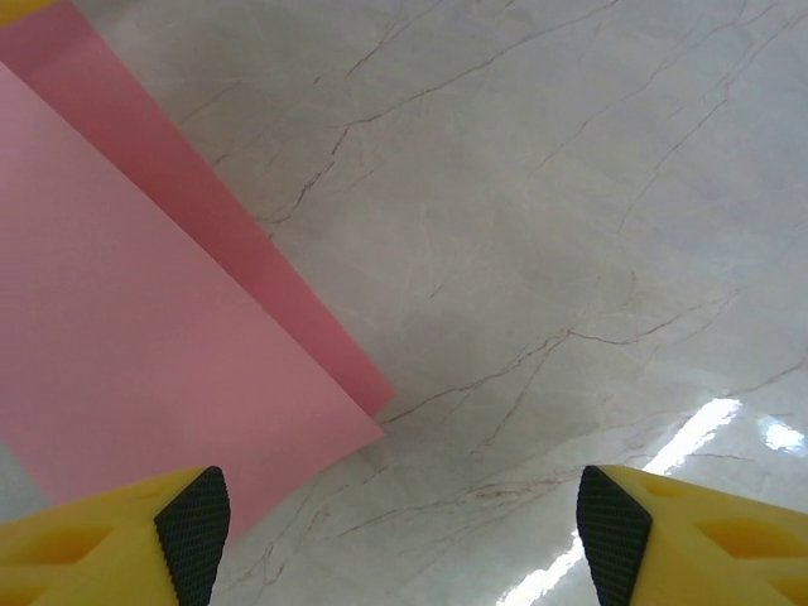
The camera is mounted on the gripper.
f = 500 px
From the wrist camera view, how far is the two-layer sheet at [152, 354] from the fingertips?
A: 4.2 centimetres
B: 19.0 centimetres
C: 8.9 centimetres
D: 2.0 centimetres

C

